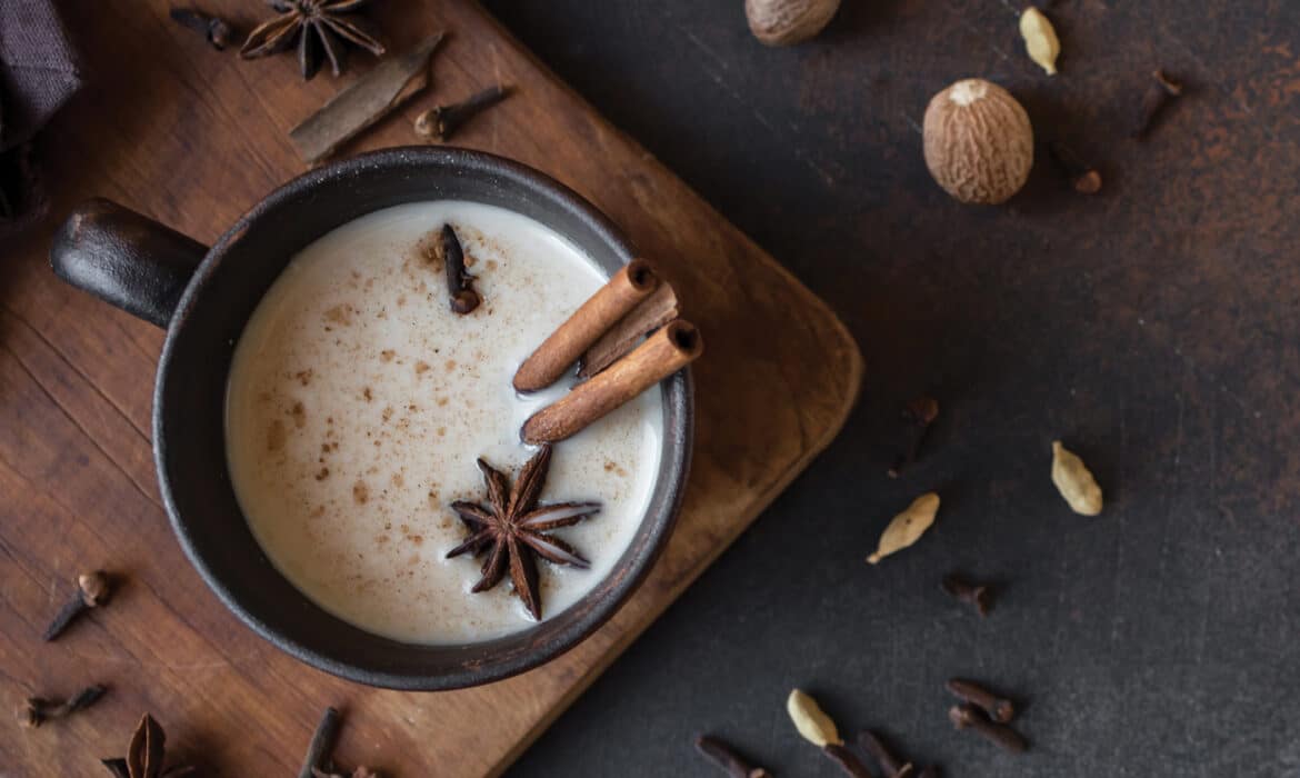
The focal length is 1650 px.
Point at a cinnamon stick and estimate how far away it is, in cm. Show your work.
Location: (617, 382)
Opposite edges: (525, 441), (698, 332)
Span in pixels = sqrt((698 - 525)^2 + (441 - 332)^2) = 204 px
True span: about 3.4 cm
Distance from the camera = focal length * true span / span in pixels = 1650 * 3.4 / 204 = 27.5 cm
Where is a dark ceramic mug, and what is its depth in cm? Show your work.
Location: (201, 387)
Opposite edges: (113, 205), (566, 647)
Span in pixels = sqrt((566 - 113)^2 + (647 - 205)^2) = 633 px
True span: about 10.8 cm
Distance from the camera = focal length * true span / span in pixels = 1650 * 10.8 / 633 = 28.2 cm
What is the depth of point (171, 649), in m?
0.325
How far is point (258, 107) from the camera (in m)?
0.319
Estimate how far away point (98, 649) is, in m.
0.325
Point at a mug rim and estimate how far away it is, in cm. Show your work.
Location: (620, 571)
Opposite edges: (316, 169), (538, 665)
Span in pixels = sqrt((538 - 316)^2 + (665 - 169)^2) = 543 px
True span: about 9.2 cm
Distance from the camera = focal length * true span / span in pixels = 1650 * 9.2 / 543 = 28.0 cm
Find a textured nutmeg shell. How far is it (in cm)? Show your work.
Location: (978, 142)
Opposite edges: (958, 81), (997, 202)
Span in pixels = sqrt((997 - 958)^2 + (202 - 81)^2) = 127 px
True span: about 2.6 cm
Distance from the camera = focal length * true span / span in pixels = 1650 * 2.6 / 127 = 33.8 cm
